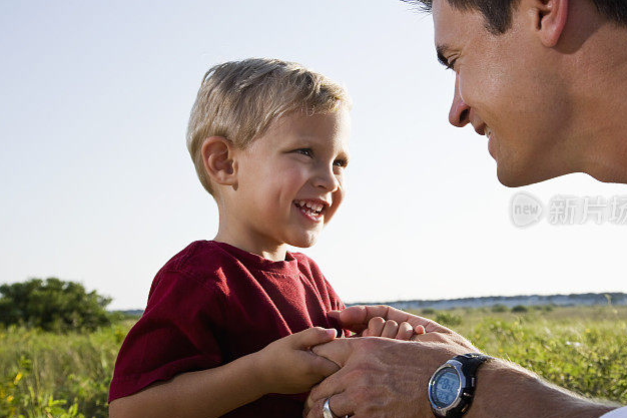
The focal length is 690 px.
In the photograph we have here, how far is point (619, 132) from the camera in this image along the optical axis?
2.29m

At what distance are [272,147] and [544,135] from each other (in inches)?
39.1

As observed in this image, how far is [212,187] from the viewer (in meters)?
2.83

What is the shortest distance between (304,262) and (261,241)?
273 millimetres

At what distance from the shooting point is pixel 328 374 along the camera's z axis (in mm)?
2212

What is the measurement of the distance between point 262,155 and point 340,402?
950 mm

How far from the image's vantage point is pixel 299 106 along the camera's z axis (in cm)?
260

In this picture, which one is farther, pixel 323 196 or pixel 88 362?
pixel 88 362

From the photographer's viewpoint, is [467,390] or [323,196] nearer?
[467,390]

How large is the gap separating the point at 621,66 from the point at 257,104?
1.29 metres

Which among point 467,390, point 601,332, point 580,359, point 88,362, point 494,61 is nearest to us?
point 467,390

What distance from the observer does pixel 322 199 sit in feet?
8.59

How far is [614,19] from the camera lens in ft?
7.46

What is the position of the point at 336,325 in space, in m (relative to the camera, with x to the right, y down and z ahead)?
(0.09, 0.46, 2.71)

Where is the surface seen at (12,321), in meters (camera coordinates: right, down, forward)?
(-8.41, 3.14, 19.41)

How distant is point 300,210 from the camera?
2.60 m

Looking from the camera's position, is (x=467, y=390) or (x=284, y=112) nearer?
(x=467, y=390)

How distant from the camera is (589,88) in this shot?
2277 millimetres

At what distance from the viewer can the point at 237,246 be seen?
262cm

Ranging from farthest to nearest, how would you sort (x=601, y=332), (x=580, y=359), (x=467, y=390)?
(x=601, y=332) → (x=580, y=359) → (x=467, y=390)

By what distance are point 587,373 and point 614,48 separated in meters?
2.46

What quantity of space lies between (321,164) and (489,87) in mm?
682

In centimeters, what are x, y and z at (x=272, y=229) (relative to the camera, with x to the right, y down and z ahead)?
(-15, 8, 258)
